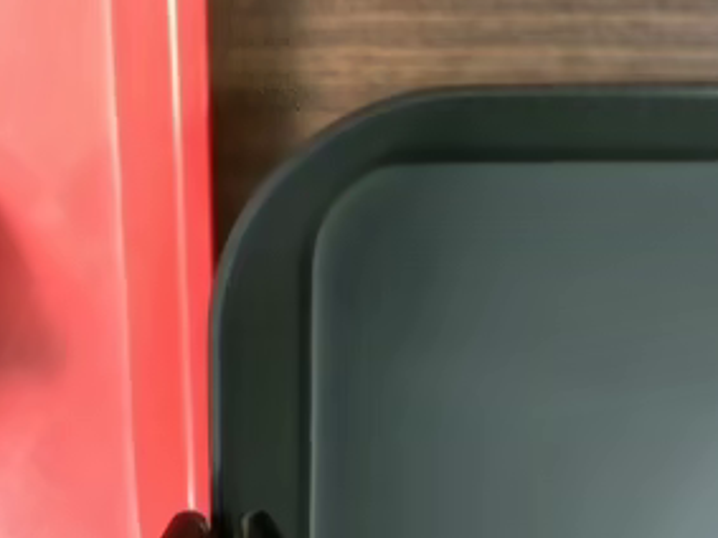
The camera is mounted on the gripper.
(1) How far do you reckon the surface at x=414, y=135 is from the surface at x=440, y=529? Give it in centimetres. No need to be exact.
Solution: My estimate is 6 centimetres.
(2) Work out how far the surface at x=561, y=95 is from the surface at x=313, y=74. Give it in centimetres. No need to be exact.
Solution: They're about 4 centimetres apart.
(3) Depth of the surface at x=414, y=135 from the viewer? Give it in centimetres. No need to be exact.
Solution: Its depth is about 12 centimetres.
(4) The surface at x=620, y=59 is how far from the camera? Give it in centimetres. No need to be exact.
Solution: It's about 12 centimetres away.
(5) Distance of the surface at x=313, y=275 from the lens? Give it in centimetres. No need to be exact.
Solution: Around 12 centimetres.
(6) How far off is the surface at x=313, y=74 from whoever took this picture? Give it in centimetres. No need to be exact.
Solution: Somewhere near 12 centimetres.
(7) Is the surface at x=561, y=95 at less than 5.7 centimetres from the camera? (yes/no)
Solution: No.
